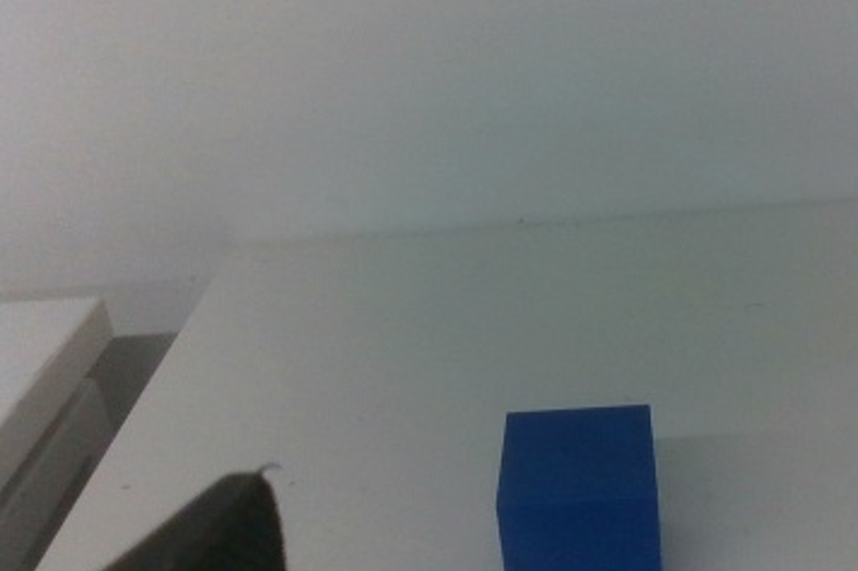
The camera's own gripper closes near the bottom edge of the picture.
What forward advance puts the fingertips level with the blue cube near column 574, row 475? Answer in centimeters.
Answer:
20.0 centimeters
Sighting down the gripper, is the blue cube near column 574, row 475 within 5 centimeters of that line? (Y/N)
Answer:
N
